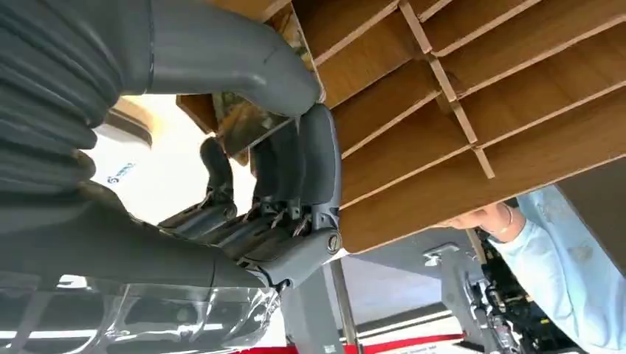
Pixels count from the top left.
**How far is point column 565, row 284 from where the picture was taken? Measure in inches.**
25.3

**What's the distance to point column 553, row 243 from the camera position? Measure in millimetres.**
669

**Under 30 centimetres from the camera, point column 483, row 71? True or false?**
True.

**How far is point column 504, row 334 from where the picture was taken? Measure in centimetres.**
181.5

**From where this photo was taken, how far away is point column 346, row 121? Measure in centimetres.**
16.8

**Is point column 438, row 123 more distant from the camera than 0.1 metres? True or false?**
True.

